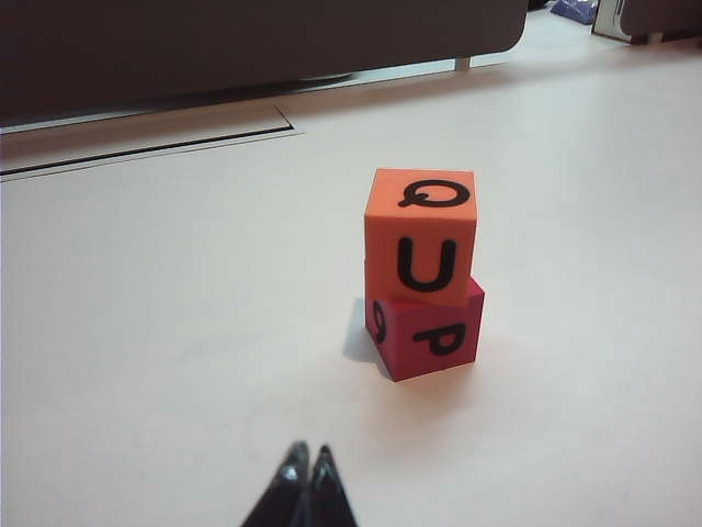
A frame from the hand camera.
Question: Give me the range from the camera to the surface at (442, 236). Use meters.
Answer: 0.232 m

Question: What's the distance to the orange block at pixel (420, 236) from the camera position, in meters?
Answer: 0.233 m

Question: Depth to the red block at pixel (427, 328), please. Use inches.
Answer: 10.4 in

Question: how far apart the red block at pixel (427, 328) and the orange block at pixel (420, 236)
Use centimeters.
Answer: 5.7 cm

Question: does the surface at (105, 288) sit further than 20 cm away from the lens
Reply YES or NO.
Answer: YES

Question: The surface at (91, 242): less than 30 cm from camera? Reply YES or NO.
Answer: NO

